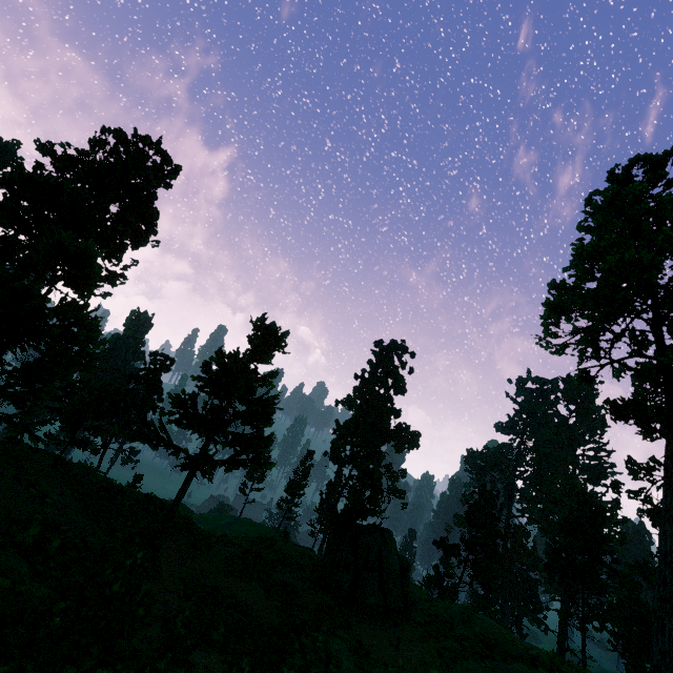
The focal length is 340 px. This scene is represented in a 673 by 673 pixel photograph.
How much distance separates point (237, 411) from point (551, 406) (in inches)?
3348

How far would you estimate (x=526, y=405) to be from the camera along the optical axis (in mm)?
76875

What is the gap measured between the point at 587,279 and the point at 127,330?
8818 centimetres

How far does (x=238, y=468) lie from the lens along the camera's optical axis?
14875 mm

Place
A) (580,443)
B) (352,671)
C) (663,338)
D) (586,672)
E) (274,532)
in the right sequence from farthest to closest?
(580,443) → (274,532) → (663,338) → (586,672) → (352,671)

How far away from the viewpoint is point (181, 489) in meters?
15.1

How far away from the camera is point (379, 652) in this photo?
1337cm

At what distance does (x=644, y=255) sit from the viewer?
16.4 m

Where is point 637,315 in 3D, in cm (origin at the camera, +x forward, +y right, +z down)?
(1877, 1680, -114)

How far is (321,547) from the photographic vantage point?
5062 cm

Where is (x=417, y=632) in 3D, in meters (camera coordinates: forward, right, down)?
(15.63, 3.79, 13.75)

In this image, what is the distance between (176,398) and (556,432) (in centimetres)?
7818

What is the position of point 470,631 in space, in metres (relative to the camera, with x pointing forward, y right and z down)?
(16.19, 6.45, 14.19)

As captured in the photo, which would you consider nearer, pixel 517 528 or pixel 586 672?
pixel 586 672

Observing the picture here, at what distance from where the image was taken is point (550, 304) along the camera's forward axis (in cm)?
1941

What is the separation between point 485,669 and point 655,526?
157ft

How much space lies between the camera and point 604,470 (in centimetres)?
7312

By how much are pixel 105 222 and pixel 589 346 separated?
1320 inches

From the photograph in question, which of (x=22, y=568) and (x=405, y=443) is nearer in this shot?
(x=22, y=568)

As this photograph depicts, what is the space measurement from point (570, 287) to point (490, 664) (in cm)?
2058

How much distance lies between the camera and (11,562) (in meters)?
8.07

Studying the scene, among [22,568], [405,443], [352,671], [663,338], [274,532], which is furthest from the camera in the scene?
[274,532]

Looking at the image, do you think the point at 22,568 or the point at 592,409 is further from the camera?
the point at 592,409
